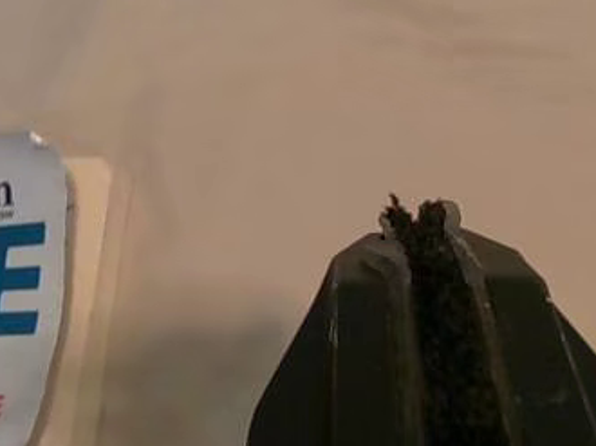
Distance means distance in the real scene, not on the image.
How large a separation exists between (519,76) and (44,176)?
193 mm

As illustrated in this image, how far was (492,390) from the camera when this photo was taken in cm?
6.5

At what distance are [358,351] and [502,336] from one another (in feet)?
0.046

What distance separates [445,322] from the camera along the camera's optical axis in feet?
0.246

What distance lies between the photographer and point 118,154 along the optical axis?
0.292 metres

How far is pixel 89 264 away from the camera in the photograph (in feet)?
0.891

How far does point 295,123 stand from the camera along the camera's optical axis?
0.292 m

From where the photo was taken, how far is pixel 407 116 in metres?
0.289

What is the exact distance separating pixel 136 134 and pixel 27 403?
0.109m

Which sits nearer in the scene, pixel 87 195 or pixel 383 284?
pixel 383 284

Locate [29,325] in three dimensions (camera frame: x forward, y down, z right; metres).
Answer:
(0.256, 0.035, -0.092)

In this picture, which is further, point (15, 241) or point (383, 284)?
point (15, 241)

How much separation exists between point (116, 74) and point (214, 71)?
4.2 cm

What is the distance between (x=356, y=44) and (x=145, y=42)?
0.092 m

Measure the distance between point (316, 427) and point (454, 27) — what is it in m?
0.270

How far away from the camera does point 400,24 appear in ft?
1.017

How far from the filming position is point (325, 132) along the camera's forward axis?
288mm

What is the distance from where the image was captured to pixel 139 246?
273mm

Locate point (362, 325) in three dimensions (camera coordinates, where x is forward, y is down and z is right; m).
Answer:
(0.073, 0.010, 0.006)

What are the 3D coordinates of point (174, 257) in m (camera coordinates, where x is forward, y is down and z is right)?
(0.271, 0.013, -0.045)

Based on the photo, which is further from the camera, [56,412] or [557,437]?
[56,412]
